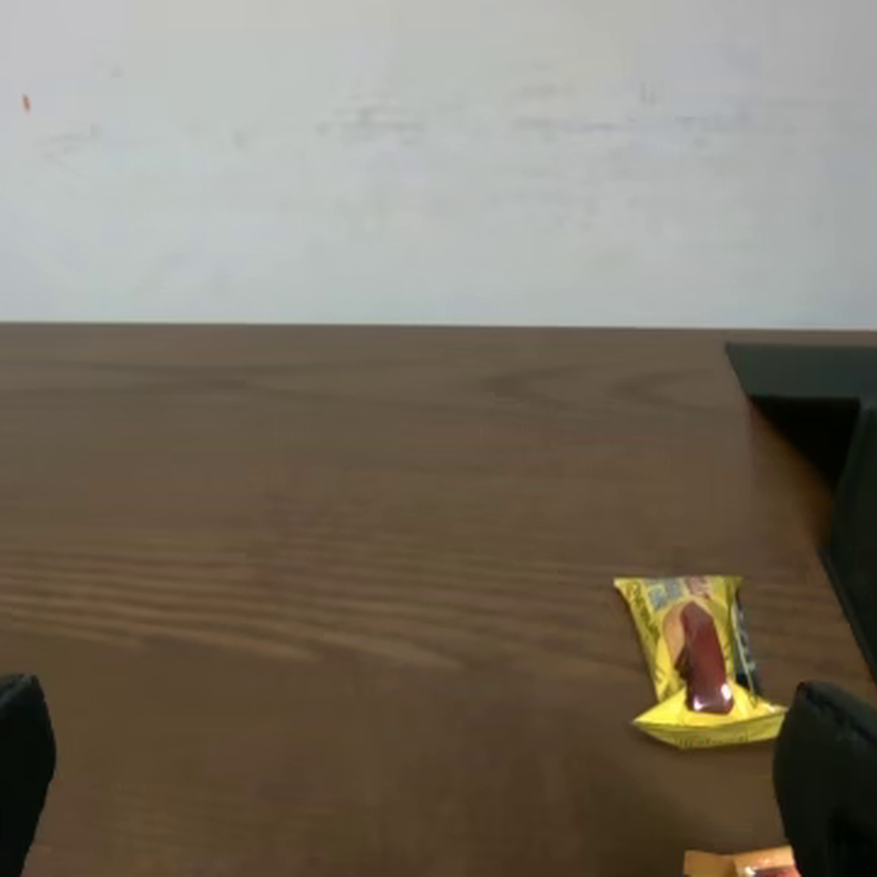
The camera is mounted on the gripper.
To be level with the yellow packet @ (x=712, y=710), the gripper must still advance 0.132 metres.
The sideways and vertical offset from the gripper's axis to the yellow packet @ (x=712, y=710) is 0.105 metres right and 0.131 metres down.
